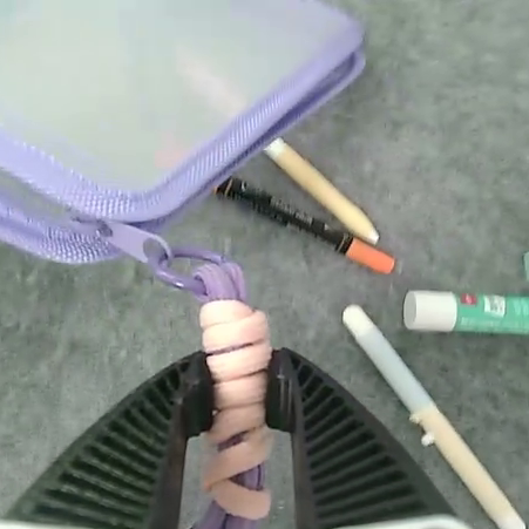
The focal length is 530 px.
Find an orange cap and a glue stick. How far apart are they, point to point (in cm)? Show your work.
Orange cap: at (371, 256), depth ≈ 27.3 cm
Glue stick: at (485, 312), depth ≈ 26.1 cm
Offset in the image plane ≈ 6.0 cm
Depth offset = 27.3 - 26.1 = 1.2 cm
Straight-line distance = √(offset in the image plane² + depth offset²) = √(6.0² + 1.2²) = 6.1 cm
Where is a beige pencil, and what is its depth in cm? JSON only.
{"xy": [320, 191], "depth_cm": 27.6}
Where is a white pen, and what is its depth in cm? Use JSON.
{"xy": [432, 415], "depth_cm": 26.0}
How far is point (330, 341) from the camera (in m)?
0.273
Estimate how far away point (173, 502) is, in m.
0.094
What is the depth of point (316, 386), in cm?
12.2
